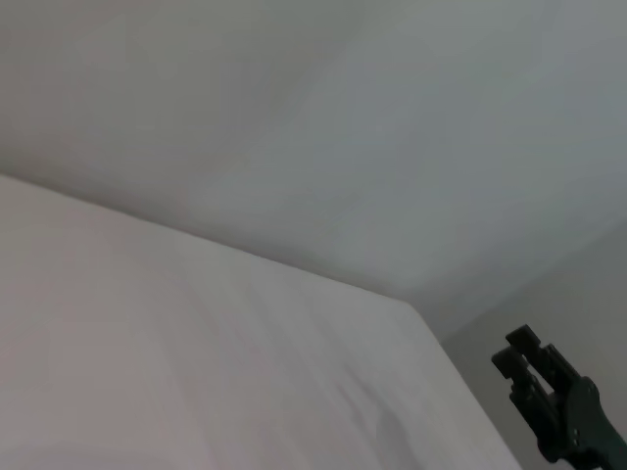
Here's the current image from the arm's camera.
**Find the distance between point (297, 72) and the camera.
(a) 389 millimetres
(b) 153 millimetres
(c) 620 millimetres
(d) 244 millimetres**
a

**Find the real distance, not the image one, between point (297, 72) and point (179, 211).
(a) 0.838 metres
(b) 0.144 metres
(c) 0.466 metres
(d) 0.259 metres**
b

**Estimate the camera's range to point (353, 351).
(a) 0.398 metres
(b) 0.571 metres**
b

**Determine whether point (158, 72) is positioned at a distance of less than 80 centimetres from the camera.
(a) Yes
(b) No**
a

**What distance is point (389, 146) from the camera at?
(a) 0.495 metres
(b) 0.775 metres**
a

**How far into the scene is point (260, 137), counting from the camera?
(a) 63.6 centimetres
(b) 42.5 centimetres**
b

